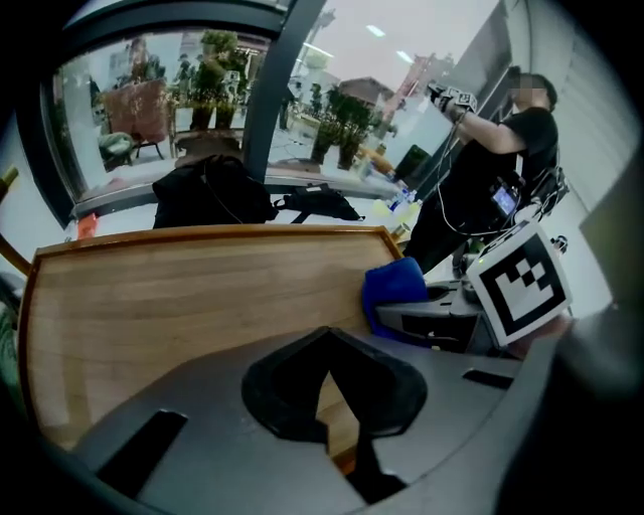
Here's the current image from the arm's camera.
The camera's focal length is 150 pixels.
Let me check the distance from the spot at pixel (195,162) to the blue cloth seen at (392,287). [centimeters] A rough figure will do.
=> about 61cm
Can you tell me which is farther away, the spot at pixel (412,183) or the spot at pixel (190,238)?
=> the spot at pixel (412,183)
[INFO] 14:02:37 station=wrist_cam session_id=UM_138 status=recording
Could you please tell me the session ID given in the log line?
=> The session ID is UM_138.
What's the spatial distance between the spot at pixel (265,120) and the spot at pixel (197,341)? [centimeters] A rough figure will do.
=> about 58cm
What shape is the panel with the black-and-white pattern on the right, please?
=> It is square.
Distance from camera to the blue cloth seen at (392,287): does it exceed 9cm?
=> yes
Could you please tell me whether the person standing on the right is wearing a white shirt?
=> No, the shirt is black.
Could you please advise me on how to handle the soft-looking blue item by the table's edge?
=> Grip it gently by a loose edge or fold and lift it slowly so that it doesn't snag.
